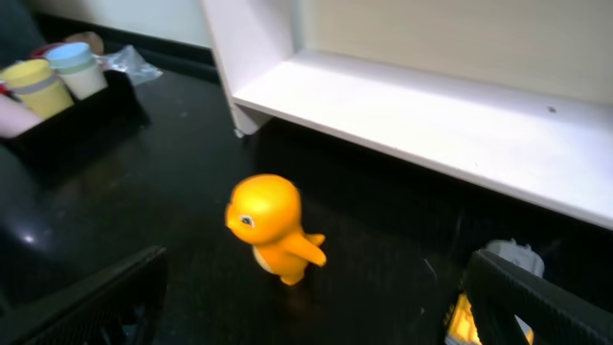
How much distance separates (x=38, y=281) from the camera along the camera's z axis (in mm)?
388

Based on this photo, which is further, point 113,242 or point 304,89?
point 304,89

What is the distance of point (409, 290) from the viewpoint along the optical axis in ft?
1.097

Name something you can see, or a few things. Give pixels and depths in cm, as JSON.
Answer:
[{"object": "orange toy", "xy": [273, 230], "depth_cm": 27.2}]

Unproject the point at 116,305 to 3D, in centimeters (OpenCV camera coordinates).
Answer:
(-4.4, 3.2, 7.5)

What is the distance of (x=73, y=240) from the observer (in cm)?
43.0

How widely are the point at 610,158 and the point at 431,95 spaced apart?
0.201 metres

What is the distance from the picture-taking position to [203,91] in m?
0.715

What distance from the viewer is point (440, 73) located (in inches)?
18.50

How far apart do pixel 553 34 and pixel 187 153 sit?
549 millimetres

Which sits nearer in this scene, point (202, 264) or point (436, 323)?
point (436, 323)

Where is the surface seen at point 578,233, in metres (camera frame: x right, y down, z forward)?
(0.327, 0.071, 0.360)

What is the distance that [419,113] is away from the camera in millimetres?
406

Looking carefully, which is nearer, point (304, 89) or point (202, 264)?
point (202, 264)

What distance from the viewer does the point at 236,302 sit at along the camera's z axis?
343mm

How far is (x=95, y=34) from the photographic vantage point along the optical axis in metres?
0.923

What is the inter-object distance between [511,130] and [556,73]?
0.350ft

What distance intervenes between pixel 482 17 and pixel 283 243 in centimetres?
37.9
